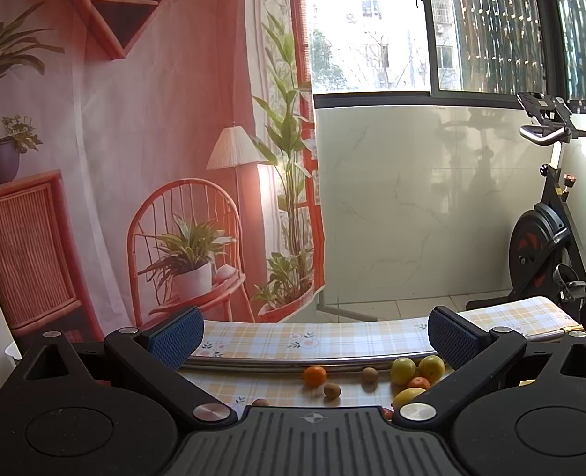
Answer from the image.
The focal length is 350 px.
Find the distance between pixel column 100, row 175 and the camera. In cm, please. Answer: 69.4
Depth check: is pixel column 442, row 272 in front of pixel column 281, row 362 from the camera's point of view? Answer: nope
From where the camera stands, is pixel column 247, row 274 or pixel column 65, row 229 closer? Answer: pixel column 65, row 229
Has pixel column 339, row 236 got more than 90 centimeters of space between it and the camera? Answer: yep
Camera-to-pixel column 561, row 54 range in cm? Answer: 130.5
